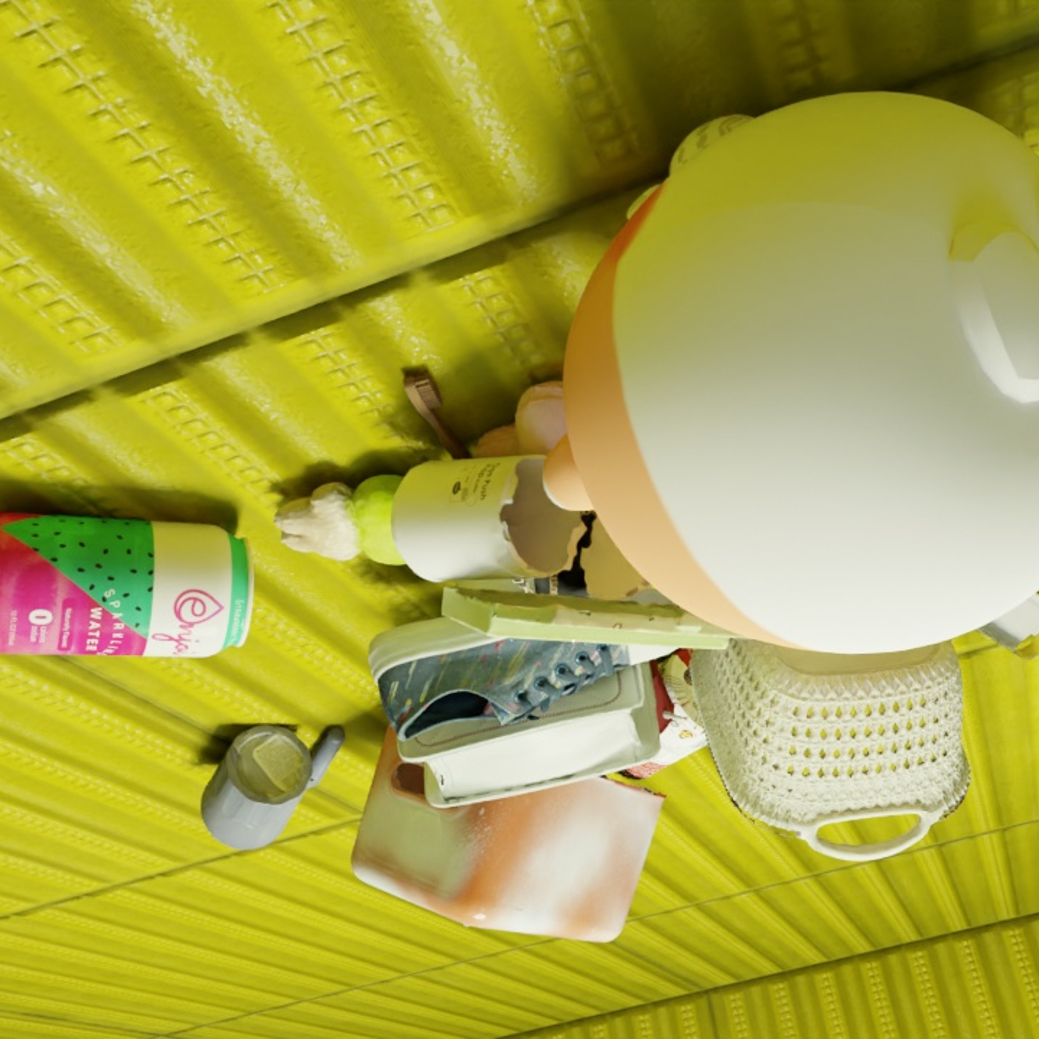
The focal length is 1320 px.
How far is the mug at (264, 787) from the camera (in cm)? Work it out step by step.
Endpoints: (211, 834), (343, 729)
Physical span: about 15.7 cm
Span in the image = sqrt((343 - 211)^2 + (834 - 729)^2) = 169 px
Depth = focal length * physical span / span in the image = 1320 * 15.7 / 169 = 122.6 cm
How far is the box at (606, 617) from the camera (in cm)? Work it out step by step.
Endpoints: (441, 607), (732, 634)
Physical span: about 18.1 cm
Span in the image = sqrt((732 - 441)^2 + (634 - 607)^2) = 292 px
Depth = focal length * physical span / span in the image = 1320 * 18.1 / 292 = 81.8 cm
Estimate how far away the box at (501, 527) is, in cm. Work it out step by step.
Endpoints: (392, 532), (588, 522)
Physical span: about 11.8 cm
Span in the image = sqrt((588 - 392)^2 + (532 - 522)^2) = 196 px
Depth = focal length * physical span / span in the image = 1320 * 11.8 / 196 = 79.5 cm
